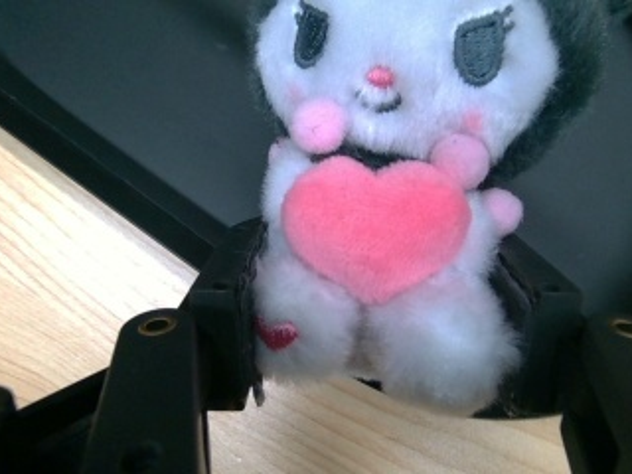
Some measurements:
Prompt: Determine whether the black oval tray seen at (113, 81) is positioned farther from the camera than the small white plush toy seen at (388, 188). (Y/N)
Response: Y

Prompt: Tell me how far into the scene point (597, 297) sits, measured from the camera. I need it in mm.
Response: ~137 mm

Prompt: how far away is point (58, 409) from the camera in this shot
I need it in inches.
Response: ~2.5 in

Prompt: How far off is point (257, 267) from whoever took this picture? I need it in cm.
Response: ~8.4 cm

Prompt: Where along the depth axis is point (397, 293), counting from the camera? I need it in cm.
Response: ~7.0 cm

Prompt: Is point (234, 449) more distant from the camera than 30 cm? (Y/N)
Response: N

